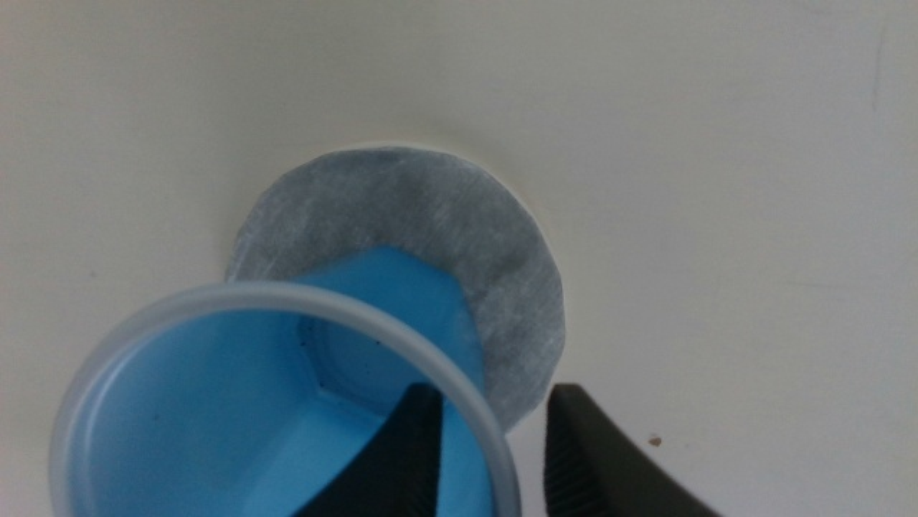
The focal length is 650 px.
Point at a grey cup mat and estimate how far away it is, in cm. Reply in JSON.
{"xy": [429, 216], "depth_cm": 16.9}
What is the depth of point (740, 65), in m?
0.158
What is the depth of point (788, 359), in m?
0.173
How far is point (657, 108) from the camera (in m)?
0.162
